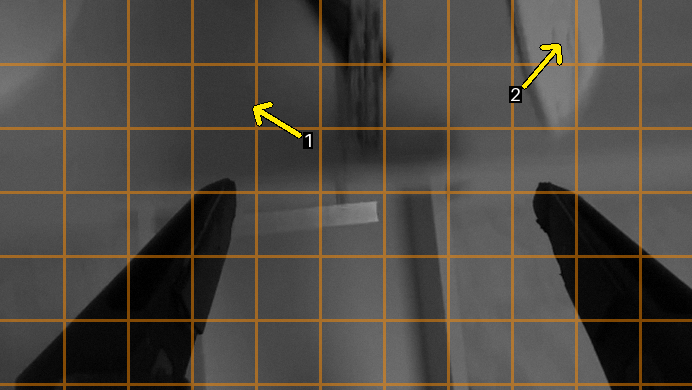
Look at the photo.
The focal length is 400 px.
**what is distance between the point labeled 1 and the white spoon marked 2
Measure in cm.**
Roughly 17.5 cm

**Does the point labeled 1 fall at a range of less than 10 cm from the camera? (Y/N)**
N

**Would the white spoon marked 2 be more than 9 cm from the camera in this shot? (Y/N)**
Y

